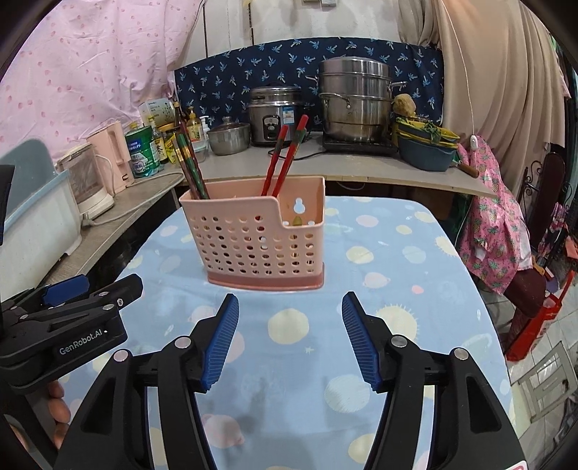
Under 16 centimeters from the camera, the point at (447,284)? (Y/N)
N.
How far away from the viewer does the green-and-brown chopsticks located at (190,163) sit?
28.0 centimeters.
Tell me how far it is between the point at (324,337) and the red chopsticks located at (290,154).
22.6 centimeters.
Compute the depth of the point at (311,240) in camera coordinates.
27.2 centimeters.
